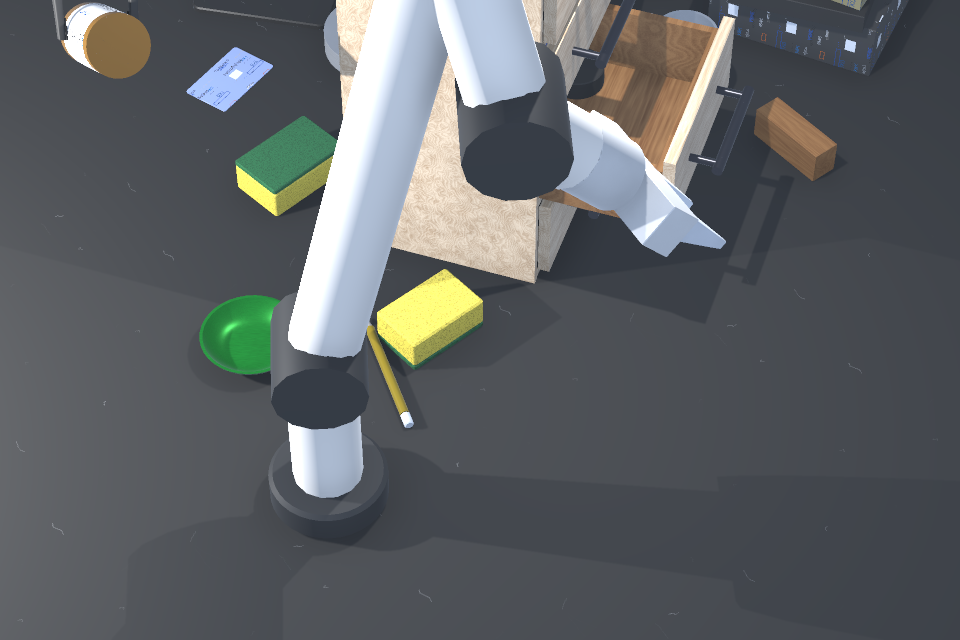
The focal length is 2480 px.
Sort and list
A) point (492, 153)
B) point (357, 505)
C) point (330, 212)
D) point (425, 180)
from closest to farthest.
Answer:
point (492, 153) < point (330, 212) < point (357, 505) < point (425, 180)

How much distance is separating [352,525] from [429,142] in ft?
1.256

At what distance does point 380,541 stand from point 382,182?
0.448m

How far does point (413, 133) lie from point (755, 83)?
0.831 metres

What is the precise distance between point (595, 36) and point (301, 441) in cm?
56.5

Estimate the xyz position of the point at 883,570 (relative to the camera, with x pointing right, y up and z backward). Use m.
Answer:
(0.368, -0.228, -2.260)

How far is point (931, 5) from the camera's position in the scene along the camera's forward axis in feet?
9.043

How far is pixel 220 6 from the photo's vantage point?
274.5cm

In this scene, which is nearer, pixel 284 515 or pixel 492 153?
pixel 492 153

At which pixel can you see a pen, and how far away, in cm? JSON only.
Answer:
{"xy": [389, 376], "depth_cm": 239.8}

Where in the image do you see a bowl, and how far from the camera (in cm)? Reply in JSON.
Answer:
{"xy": [240, 334], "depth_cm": 244.0}

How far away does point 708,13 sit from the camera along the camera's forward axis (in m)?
2.719

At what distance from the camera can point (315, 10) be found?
274.0 cm

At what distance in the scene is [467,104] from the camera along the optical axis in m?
1.862

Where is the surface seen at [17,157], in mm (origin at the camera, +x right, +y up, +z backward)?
(-486, 171, -2604)

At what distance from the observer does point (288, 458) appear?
2301 millimetres

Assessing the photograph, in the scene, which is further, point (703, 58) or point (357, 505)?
point (703, 58)

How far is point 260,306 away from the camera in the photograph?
2.449 metres

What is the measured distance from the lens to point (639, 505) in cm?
230.8
